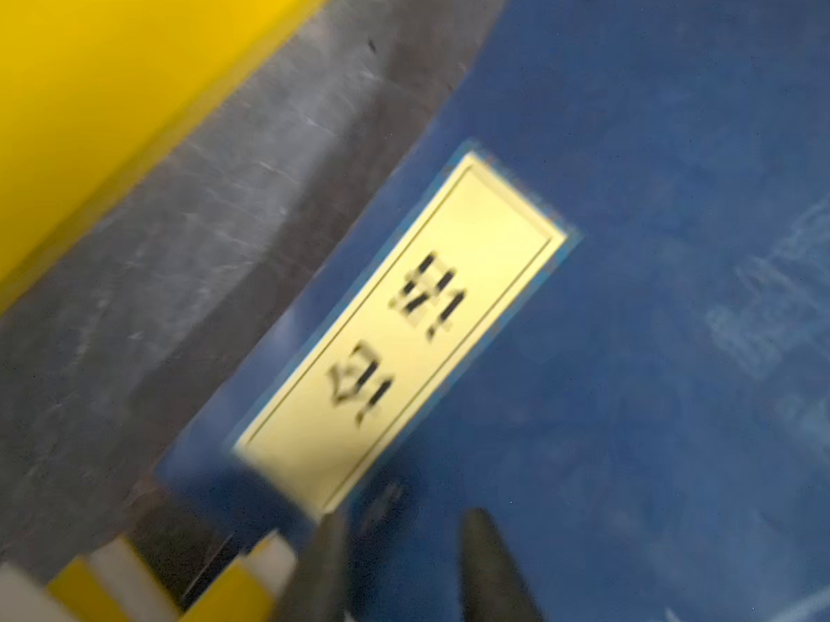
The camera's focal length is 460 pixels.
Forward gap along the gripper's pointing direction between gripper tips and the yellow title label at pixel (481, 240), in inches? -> 1.7
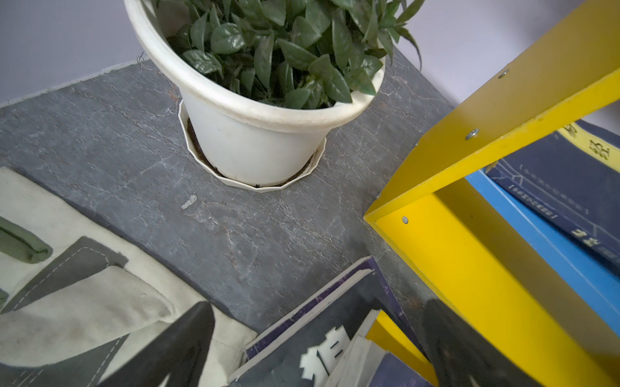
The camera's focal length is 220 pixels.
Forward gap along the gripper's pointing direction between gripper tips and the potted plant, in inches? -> 2.9
